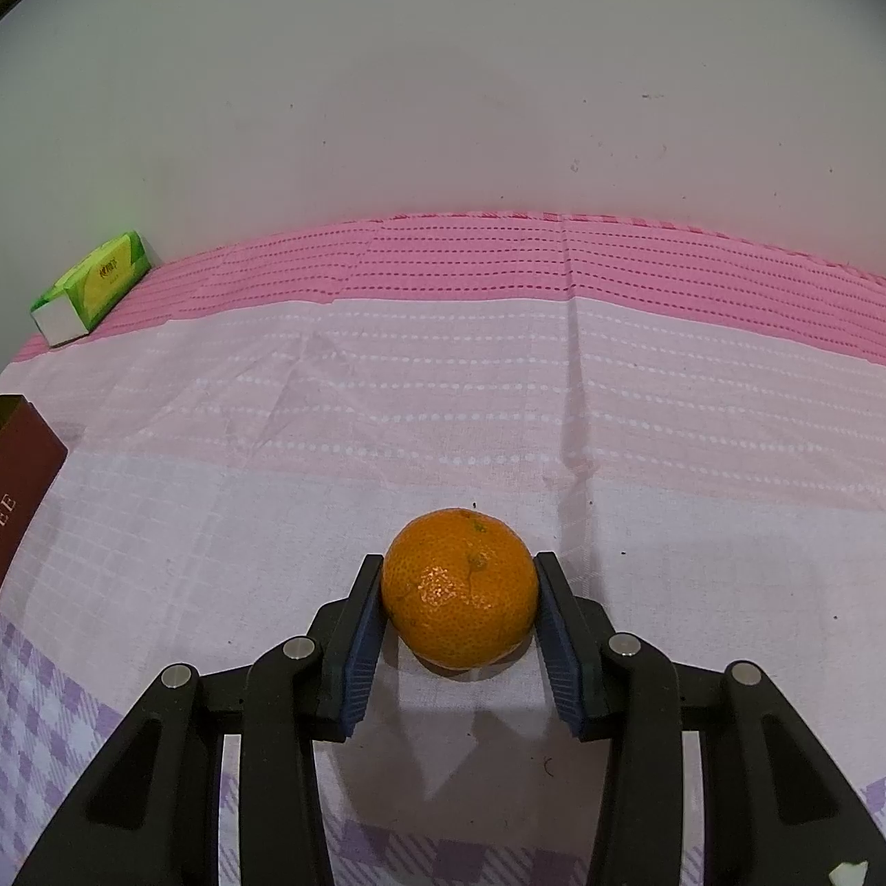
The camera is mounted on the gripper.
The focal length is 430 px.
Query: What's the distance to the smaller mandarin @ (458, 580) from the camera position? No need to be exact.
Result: about 9 cm
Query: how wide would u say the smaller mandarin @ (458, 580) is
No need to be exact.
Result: about 4 cm
